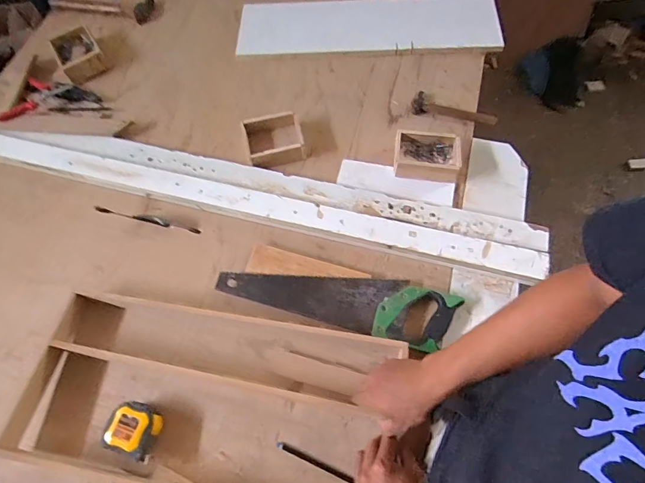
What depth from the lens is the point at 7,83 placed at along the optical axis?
973 mm

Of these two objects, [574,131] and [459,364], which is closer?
[459,364]

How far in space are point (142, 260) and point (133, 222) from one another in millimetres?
95

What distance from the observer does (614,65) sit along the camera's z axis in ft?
5.390

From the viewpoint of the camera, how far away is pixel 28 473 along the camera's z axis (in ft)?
2.047

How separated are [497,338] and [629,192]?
1.594 m

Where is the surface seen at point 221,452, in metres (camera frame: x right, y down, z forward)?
(-0.166, 0.346, 0.632)

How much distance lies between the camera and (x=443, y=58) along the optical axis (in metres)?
0.916

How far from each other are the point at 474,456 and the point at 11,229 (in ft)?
3.090

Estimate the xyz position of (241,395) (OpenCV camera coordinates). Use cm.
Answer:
(-13.8, 26.3, 66.0)

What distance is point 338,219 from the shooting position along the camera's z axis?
75.0 cm

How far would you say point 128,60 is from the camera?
3.325 feet

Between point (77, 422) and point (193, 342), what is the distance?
0.734 ft

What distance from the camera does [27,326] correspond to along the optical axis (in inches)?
28.56

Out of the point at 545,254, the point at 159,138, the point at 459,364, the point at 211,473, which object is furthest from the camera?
the point at 159,138

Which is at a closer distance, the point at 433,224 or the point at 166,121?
the point at 433,224

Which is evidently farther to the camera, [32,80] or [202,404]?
[32,80]

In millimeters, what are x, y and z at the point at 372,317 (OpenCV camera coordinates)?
(88, 134, 686)

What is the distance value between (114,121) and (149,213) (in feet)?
0.878

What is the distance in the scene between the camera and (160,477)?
613 mm

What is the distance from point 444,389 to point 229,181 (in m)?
0.570

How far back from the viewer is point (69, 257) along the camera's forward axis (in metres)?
0.777

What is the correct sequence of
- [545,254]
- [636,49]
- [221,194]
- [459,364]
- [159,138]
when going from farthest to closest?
[636,49]
[159,138]
[221,194]
[545,254]
[459,364]
